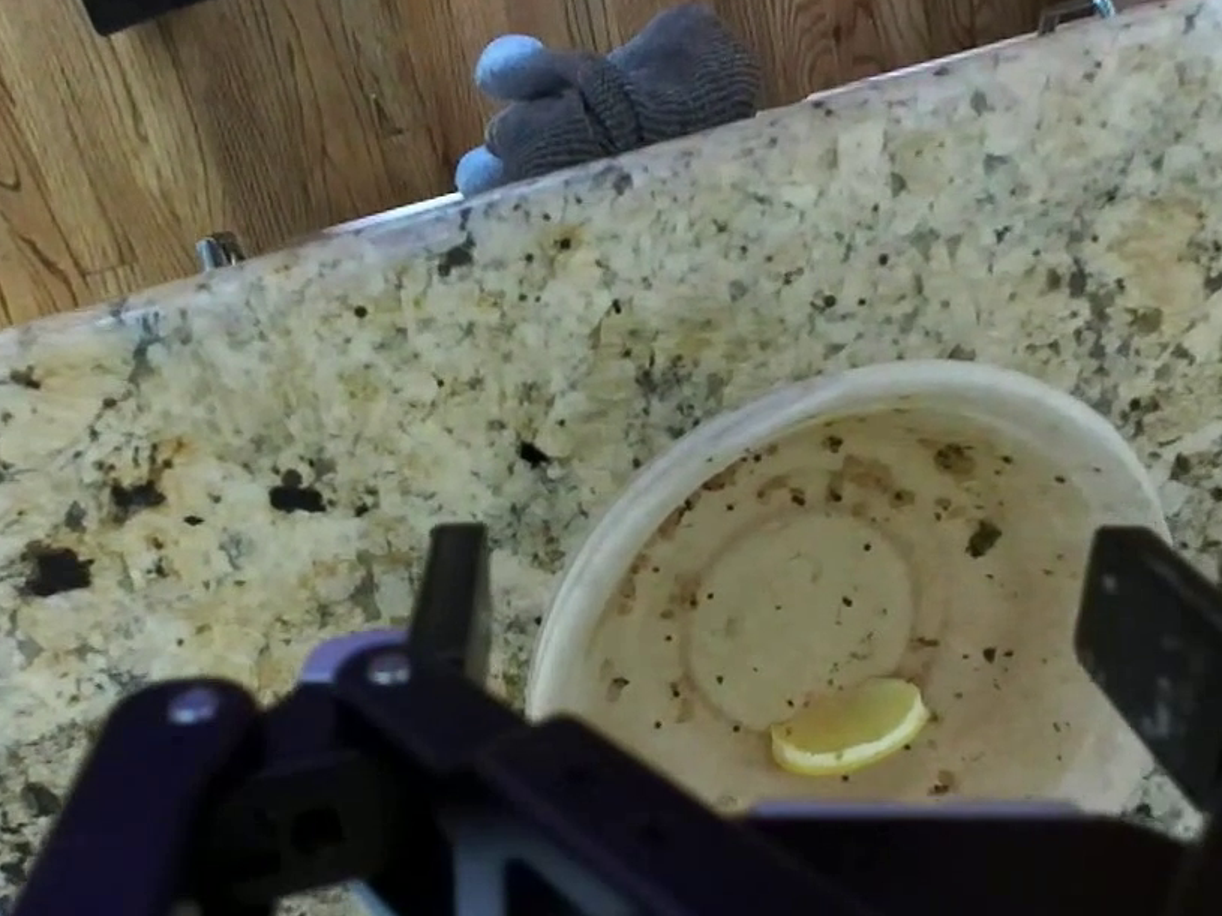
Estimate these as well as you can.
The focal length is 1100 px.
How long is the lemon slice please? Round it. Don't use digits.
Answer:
Two inches.
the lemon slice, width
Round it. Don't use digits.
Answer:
One inch.
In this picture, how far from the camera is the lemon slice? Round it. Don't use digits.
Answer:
Fifteen inches.
